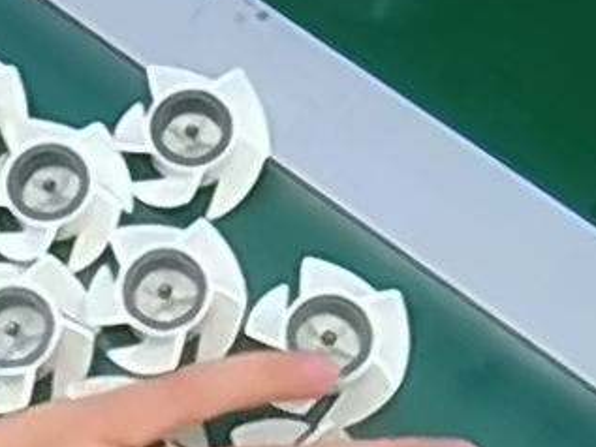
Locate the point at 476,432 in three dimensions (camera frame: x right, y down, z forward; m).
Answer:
(0.048, 0.057, 0.352)

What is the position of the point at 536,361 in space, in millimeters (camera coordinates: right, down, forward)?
(65, 38, 357)

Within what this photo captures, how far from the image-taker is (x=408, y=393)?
1.156 ft

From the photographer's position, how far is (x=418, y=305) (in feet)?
1.18

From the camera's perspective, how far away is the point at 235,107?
358 millimetres

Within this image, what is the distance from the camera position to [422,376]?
354 mm

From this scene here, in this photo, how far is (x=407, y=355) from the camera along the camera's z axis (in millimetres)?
346

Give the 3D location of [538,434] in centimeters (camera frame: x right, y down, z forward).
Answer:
(6.4, 5.7, 35.3)

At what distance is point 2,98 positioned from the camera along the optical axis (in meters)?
0.36

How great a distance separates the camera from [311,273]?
0.34 metres

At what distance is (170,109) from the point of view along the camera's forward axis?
14.03 inches

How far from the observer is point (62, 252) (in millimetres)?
356
